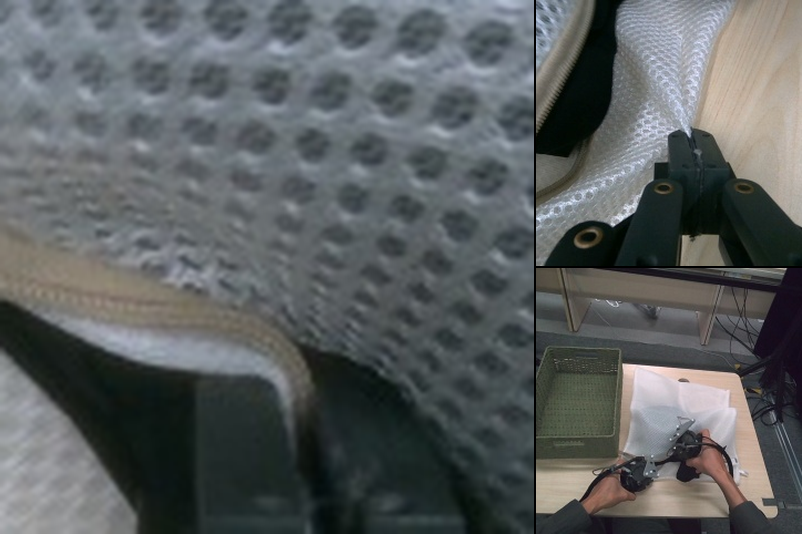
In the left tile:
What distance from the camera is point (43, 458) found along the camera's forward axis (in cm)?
11.1

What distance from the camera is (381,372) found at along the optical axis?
0.097m

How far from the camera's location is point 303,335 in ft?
0.334

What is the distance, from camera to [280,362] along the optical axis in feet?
0.338

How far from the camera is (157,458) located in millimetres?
104
